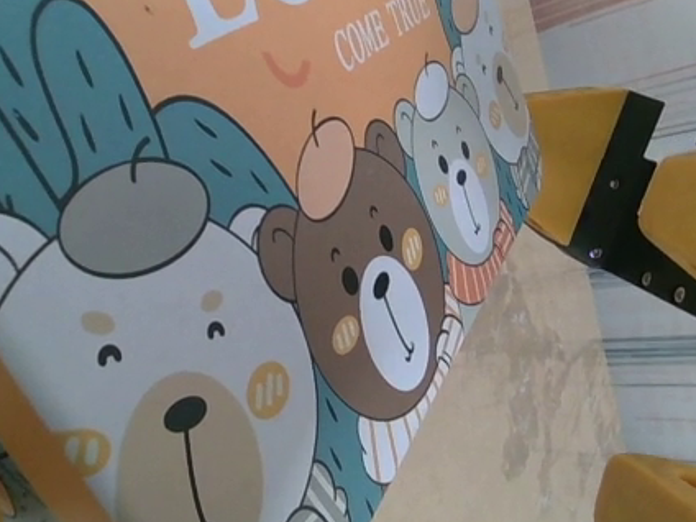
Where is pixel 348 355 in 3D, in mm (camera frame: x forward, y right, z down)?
(107, 0, 16)

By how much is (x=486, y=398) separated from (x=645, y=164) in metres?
0.142

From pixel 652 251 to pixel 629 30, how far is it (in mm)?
345

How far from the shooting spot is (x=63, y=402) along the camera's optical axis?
64 millimetres

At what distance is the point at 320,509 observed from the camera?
9.6 centimetres

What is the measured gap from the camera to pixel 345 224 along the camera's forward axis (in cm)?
11.1

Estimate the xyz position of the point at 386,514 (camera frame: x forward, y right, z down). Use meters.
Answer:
(0.244, 0.014, 0.095)

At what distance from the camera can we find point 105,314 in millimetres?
70

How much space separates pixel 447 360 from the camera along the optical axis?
0.136 meters

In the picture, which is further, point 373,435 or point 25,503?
point 373,435

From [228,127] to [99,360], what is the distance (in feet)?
0.125

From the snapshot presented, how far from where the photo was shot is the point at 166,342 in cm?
7.6

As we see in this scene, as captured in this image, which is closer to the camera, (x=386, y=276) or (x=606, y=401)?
(x=386, y=276)

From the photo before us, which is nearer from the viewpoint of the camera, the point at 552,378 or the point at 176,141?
the point at 176,141

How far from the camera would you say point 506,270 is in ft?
1.214

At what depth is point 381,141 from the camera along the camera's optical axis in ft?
0.410

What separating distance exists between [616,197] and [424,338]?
0.145m

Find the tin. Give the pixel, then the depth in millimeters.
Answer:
(179, 192), 81 millimeters
